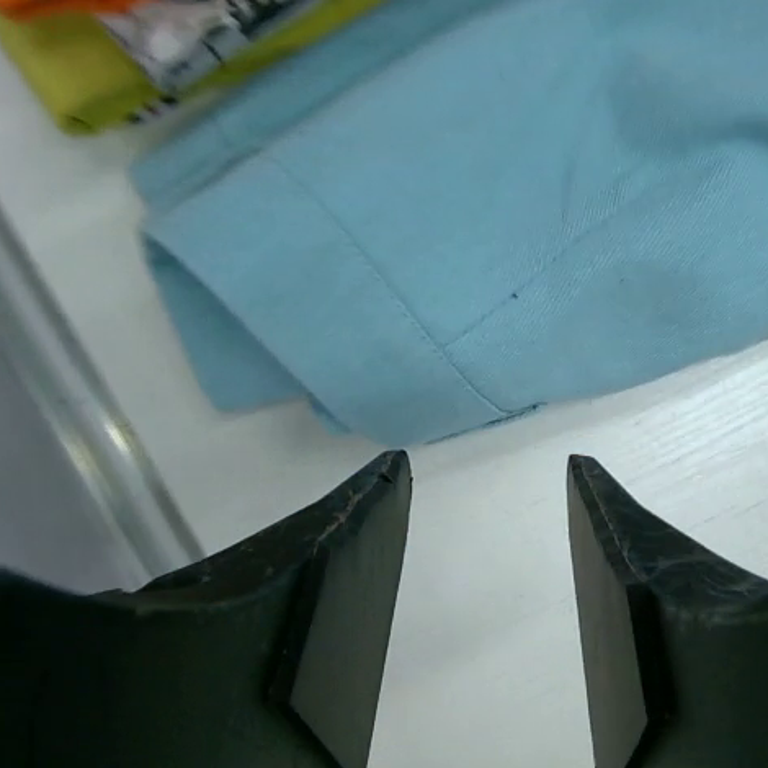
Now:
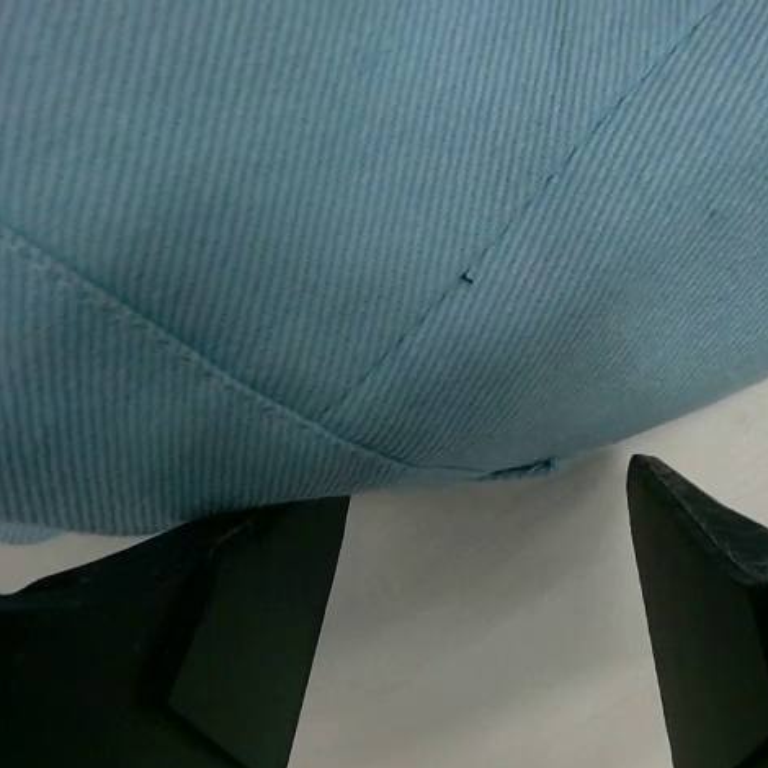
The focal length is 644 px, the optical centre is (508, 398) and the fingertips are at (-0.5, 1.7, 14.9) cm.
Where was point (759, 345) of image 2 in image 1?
[641, 350]
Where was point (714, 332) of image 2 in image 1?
[619, 338]
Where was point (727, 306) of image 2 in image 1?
[626, 325]
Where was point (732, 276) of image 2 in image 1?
[628, 311]
